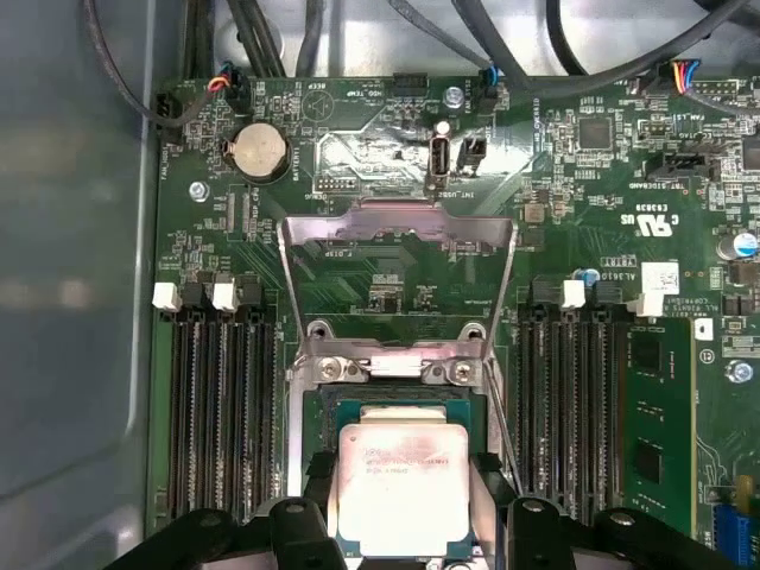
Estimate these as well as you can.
To get the chip at x=595, y=131 out of the picture by the longest sideways route, do I slide it left or right?
Answer: Left.
What sign is the green motherboard at x=626, y=184's horizontal offset from centre if leftward counts as positive, negative or positive?
Answer: Negative.
